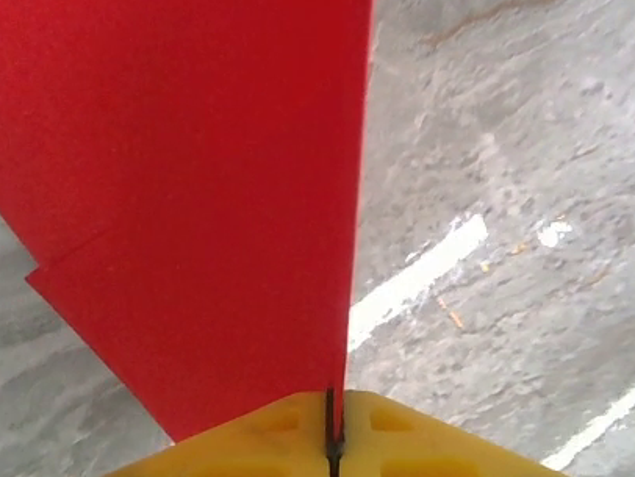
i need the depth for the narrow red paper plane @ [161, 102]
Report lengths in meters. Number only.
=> 0.096
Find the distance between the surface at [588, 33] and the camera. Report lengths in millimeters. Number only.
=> 114
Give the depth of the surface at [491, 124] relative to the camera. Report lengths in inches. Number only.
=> 4.5
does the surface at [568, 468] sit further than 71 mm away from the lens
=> yep
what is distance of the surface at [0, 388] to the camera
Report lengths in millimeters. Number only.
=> 101
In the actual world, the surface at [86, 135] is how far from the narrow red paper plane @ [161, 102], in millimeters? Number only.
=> 13
